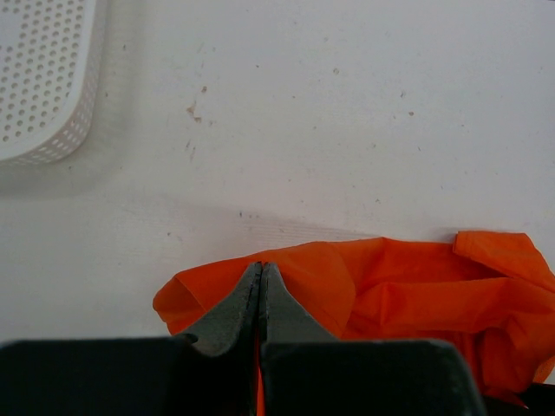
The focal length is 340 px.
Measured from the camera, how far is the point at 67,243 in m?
0.334

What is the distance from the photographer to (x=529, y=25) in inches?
18.90

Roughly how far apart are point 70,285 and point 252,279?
0.290 m

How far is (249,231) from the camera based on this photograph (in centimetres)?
36.3

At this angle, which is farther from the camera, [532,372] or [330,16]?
[330,16]

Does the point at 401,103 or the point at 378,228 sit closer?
the point at 378,228

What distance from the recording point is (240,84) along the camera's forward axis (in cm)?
39.5

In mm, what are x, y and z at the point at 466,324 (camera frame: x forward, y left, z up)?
(327, -179, -111)

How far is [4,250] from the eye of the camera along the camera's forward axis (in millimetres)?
325

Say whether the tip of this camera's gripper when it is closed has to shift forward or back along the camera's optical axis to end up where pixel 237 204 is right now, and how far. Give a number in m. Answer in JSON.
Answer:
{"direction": "forward", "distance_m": 0.219}

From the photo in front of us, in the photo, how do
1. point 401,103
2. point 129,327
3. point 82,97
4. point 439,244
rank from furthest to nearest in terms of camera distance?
point 401,103
point 439,244
point 129,327
point 82,97

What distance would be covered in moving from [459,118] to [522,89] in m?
0.113

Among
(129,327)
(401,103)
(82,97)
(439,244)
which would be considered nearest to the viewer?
(82,97)

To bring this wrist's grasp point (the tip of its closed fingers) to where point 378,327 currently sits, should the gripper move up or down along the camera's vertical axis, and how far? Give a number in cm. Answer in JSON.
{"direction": "down", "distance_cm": 9.1}

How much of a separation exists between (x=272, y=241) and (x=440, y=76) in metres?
0.311

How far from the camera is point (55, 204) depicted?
0.340 m

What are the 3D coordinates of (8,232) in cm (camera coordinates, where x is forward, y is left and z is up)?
(32.8, 27.0, -2.2)

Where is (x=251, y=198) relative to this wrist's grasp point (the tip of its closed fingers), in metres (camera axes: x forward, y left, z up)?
(0.222, 0.027, 0.037)

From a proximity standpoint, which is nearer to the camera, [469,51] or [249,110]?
[249,110]

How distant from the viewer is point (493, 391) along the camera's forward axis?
13.08 inches

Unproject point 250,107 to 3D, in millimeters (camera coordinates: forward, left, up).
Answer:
(391, 38, 120)

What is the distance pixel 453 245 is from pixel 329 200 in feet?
0.474

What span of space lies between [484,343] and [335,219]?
0.193m

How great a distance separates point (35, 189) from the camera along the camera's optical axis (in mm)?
340

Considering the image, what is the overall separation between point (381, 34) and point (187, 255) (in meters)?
0.370

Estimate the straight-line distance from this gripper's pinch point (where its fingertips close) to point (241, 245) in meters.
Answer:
0.214

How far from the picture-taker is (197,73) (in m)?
0.390
